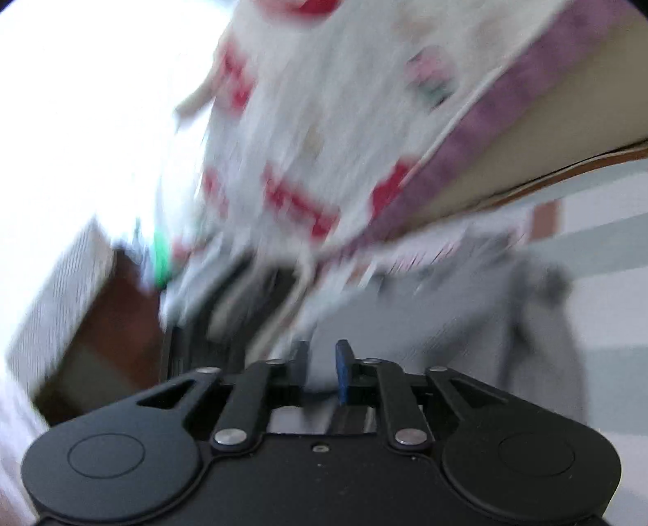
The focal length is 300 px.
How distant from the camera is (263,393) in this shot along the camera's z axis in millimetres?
73

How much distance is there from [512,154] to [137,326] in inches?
45.95

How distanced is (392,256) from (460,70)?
1.176ft

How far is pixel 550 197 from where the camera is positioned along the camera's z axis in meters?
0.293

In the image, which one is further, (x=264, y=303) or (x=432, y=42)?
(x=264, y=303)

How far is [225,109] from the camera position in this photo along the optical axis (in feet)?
2.227

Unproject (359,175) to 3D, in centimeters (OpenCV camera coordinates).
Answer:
(6.7, -16.5, 55.7)

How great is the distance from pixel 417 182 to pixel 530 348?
34.2cm

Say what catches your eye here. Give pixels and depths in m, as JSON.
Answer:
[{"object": "brown cabinet", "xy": [100, 323], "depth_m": 0.861}, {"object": "grey sweater", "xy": [538, 340], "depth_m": 0.195}]

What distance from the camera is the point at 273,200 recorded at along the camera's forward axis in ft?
2.732

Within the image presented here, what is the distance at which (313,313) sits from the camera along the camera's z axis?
681 mm

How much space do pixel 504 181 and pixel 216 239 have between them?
664 mm

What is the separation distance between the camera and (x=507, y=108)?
275mm

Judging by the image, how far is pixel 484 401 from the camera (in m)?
0.068

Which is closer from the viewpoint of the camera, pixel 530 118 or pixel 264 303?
pixel 530 118

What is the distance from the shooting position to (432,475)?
42 mm

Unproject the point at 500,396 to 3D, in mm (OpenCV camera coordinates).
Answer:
(48, 35, 66)

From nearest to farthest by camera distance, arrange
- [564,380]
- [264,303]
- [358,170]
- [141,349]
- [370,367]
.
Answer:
[370,367]
[564,380]
[358,170]
[264,303]
[141,349]
